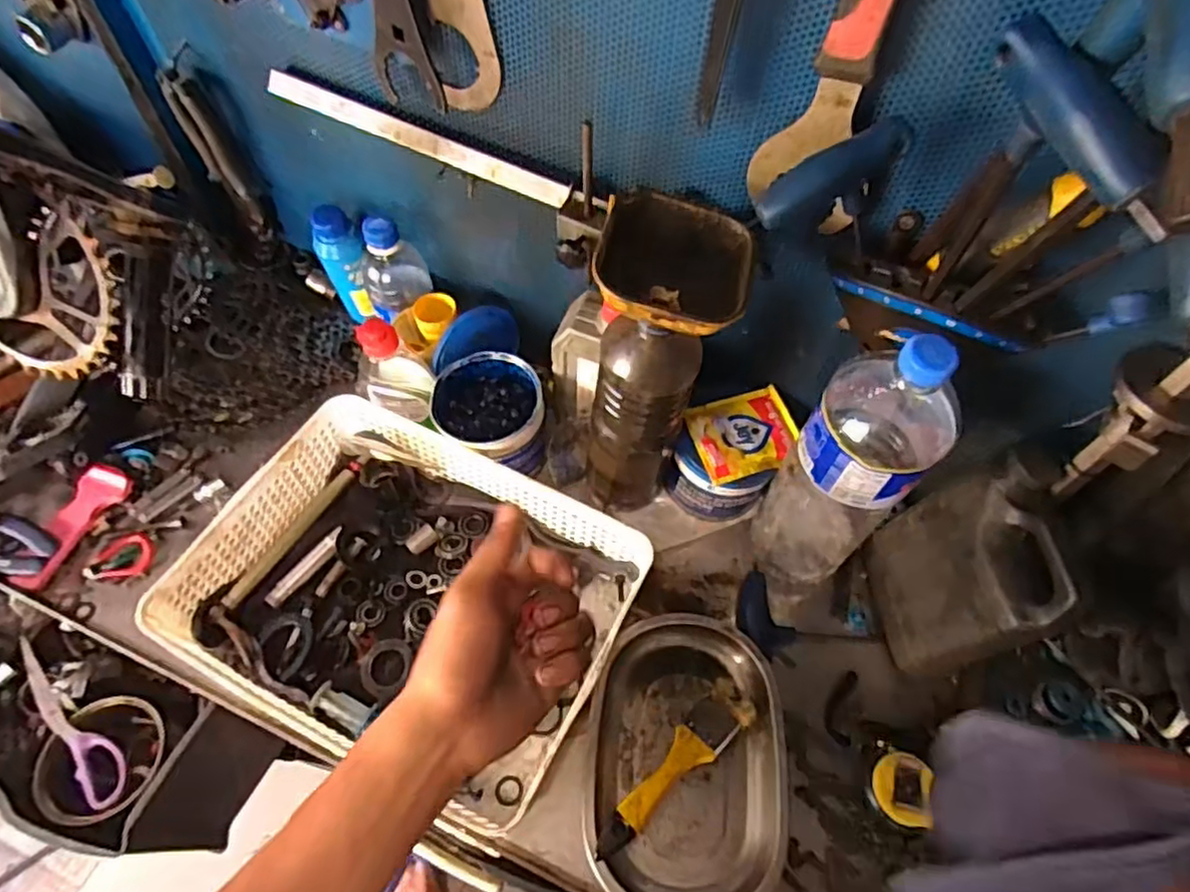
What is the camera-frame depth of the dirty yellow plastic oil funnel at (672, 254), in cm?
42.3
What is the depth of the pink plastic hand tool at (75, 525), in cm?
60.3
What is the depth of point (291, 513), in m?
0.528
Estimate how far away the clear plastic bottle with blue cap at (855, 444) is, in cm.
52.7
